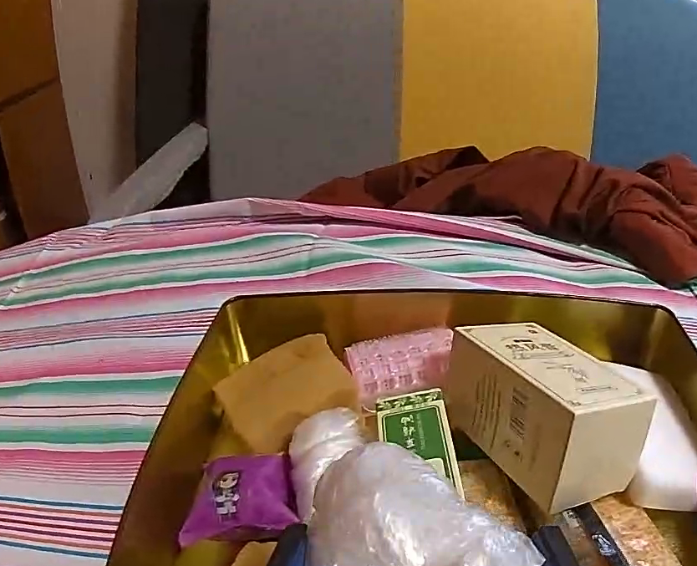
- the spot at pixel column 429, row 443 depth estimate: 19.8 cm
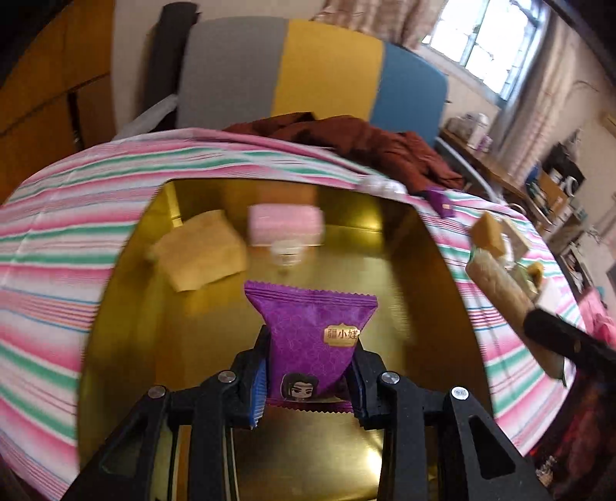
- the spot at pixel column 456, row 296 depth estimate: 17.8 cm
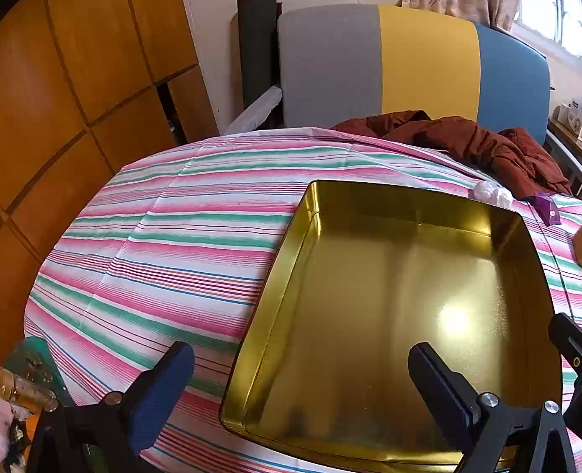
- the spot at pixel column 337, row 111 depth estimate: 88.4 cm
